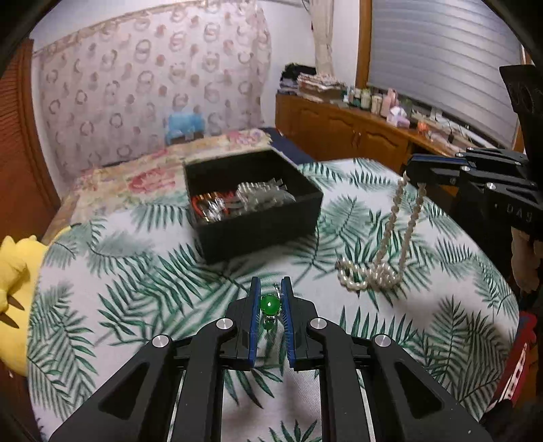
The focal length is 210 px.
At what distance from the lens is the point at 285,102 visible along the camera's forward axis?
1.835 meters

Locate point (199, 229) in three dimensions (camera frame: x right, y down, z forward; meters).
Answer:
(-0.060, -0.002, 0.166)

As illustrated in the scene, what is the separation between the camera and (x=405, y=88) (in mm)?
1117

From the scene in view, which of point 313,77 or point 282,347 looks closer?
point 282,347

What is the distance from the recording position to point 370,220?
0.876ft

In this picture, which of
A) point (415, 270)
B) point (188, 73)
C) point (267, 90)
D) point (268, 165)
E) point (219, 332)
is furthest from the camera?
point (267, 90)

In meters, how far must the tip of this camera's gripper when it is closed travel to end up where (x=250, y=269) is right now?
0.077

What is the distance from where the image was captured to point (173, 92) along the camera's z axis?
1.449 m

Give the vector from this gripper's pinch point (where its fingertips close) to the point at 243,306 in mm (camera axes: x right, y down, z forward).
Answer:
(-13, 0, -38)

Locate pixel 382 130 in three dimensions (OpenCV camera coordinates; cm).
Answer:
(70.6, -64.3, 108.2)

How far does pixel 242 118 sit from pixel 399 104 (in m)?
1.483

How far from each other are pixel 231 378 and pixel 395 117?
1472 millimetres

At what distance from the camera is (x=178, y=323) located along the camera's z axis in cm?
15.7

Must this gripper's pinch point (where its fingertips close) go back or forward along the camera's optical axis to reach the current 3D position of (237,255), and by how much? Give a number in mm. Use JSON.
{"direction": "forward", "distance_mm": 79}

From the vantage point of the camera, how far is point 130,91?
47.45 inches

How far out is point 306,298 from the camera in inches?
7.18

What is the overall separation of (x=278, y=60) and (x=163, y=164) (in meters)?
1.662

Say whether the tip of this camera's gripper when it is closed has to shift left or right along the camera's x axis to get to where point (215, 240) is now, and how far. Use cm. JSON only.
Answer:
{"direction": "left", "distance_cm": 5.0}

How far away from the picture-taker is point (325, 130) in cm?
153.1

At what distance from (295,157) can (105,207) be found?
3.333ft

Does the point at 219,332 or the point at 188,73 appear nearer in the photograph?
the point at 219,332

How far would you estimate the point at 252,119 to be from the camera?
76.60 inches

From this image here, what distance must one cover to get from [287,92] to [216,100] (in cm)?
72.5

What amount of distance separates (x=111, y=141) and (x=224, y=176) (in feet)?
6.365

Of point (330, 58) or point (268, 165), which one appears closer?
point (268, 165)

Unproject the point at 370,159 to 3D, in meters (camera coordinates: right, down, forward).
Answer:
(0.676, -0.490, 1.247)

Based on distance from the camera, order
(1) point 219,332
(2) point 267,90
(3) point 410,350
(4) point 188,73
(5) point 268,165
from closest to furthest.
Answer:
(1) point 219,332, (3) point 410,350, (5) point 268,165, (4) point 188,73, (2) point 267,90
